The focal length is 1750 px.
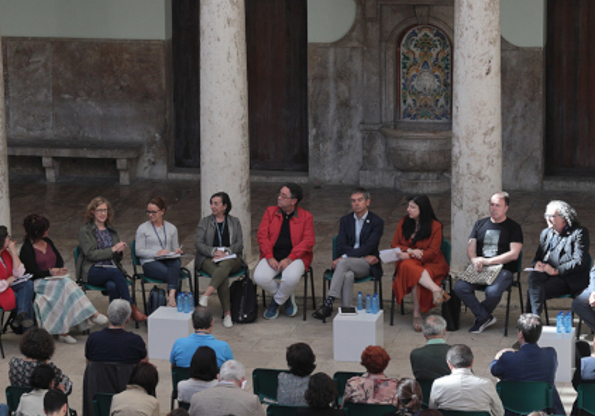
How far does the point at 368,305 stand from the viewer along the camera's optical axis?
14023mm

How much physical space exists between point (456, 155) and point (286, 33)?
4.74 meters

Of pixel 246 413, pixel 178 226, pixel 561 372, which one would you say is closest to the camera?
pixel 246 413

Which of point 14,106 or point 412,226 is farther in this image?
point 14,106

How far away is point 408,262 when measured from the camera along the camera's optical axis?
14695mm

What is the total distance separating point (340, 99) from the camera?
1949 centimetres

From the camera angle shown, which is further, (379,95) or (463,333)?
(379,95)

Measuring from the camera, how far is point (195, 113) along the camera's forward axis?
2010 cm

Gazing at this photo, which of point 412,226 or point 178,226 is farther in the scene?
point 178,226

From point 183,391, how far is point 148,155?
8.95 m

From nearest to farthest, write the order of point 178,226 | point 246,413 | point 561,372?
point 246,413
point 561,372
point 178,226

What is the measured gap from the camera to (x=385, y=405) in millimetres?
11276

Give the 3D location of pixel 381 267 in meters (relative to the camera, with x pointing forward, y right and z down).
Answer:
(14.80, 0.70, 0.50)

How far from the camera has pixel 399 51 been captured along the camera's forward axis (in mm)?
19315

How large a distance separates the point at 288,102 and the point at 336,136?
715 mm

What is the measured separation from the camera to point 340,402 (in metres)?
12.0

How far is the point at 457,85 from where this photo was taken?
15.3m

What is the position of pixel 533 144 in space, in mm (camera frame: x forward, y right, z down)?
(19212, 2568, -690)

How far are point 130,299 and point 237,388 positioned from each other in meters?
4.37

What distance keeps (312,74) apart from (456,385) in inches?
349

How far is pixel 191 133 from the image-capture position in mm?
20174

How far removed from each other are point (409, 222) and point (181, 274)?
2.00m

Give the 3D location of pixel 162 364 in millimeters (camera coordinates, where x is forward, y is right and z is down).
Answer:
(14050, -1081, 1257)
